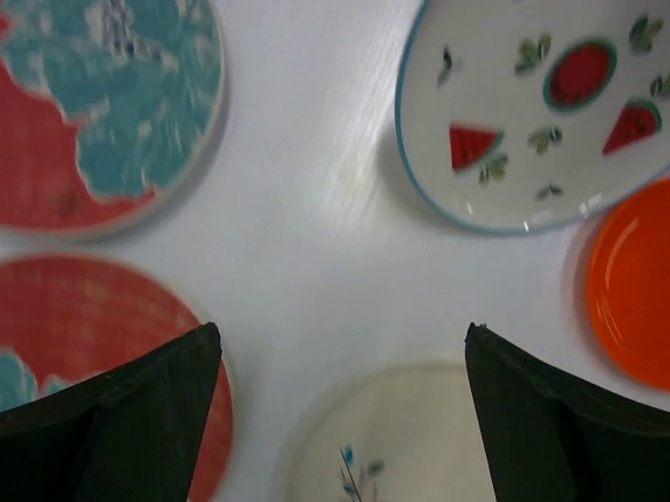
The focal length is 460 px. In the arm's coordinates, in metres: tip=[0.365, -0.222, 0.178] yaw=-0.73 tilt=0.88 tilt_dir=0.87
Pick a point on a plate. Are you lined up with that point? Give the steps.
Plate: at (496, 129)
Going straight down, the gripper lands at: (358, 309)
Error right in the image: about 0.082 m
Error up in the image: about 0.106 m
Image right, in the arm's axes = (cos(yaw), sin(yaw)) = (cos(-0.73), sin(-0.73)) = (0.745, -0.667)
Image up, in the arm's axes = (-sin(yaw), cos(yaw)) = (0.667, 0.745)
Move = error right * image right + error up * image up = 0.082 * (0.745, -0.667) + 0.106 * (0.667, 0.745) = (0.132, 0.024) m
Target = tip + move = (0.365, -0.222) + (0.132, 0.024) = (0.497, -0.198) m
Length of the move = sqrt(0.132^2 + 0.024^2) = 0.134 m
Lined up (within 0.02 m)? 0.134 >= 0.02, so no
